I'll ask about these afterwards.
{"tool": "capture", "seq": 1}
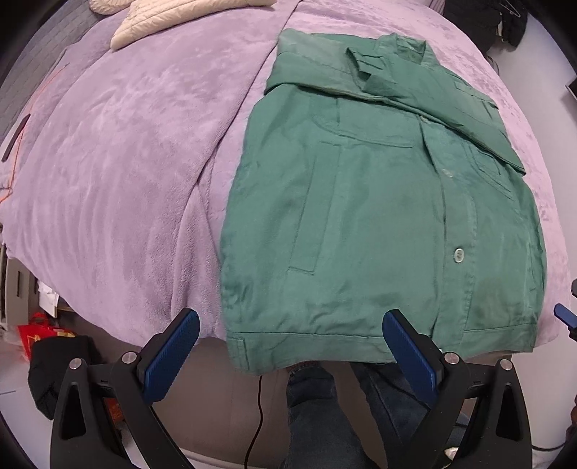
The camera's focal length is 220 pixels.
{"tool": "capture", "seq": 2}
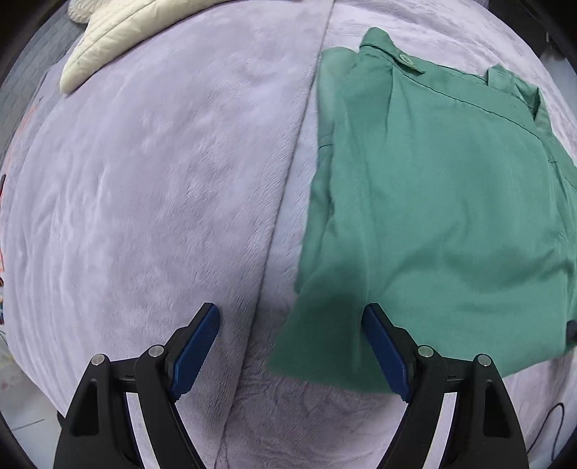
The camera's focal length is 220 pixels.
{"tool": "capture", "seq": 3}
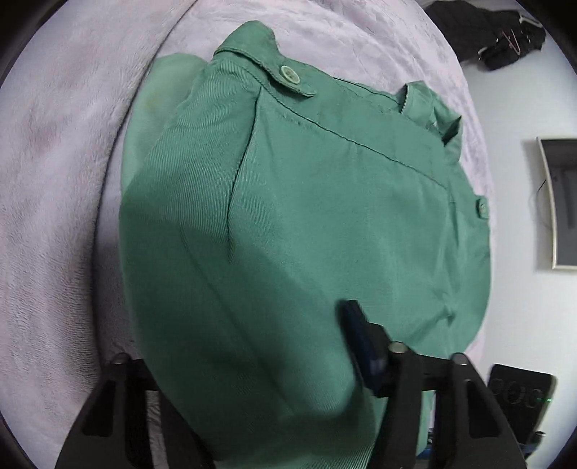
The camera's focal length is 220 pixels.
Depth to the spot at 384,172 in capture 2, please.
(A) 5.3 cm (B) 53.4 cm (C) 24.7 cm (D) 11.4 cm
(D) 11.4 cm
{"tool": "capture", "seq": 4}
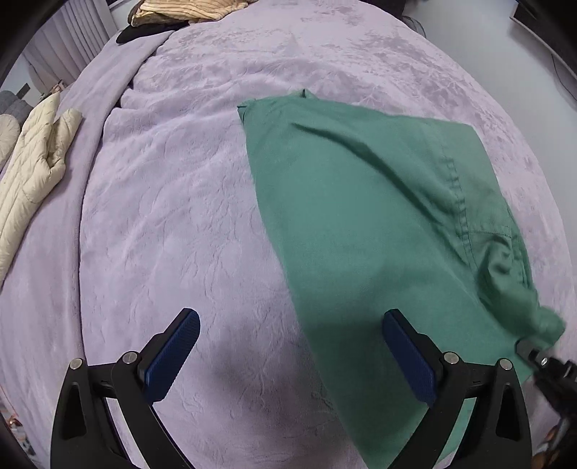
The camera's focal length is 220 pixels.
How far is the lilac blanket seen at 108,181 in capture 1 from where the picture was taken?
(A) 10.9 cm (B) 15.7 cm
(B) 15.7 cm
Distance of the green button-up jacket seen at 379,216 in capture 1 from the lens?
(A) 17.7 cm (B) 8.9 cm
(A) 17.7 cm
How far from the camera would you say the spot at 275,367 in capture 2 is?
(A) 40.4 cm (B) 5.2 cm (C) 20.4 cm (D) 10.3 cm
(D) 10.3 cm
